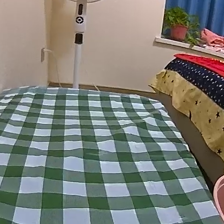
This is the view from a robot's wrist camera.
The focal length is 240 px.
Question: Depth estimate for the green checked tablecloth near (57, 180), please. A rough figure will do.
Answer: Approximately 32 cm.

Question: Depth estimate for point (12, 206), please. A rough figure will do.
Answer: Approximately 26 cm.

Question: Depth estimate for point (39, 32), please. A rough figure will do.
Answer: Approximately 121 cm.

Question: Depth estimate for point (13, 113), please. A rough figure will do.
Answer: Approximately 52 cm.

Question: Depth estimate for point (176, 114), please. A rough figure will do.
Answer: Approximately 111 cm.

Question: Depth estimate for point (91, 84), please. A rough figure will do.
Answer: Approximately 175 cm.

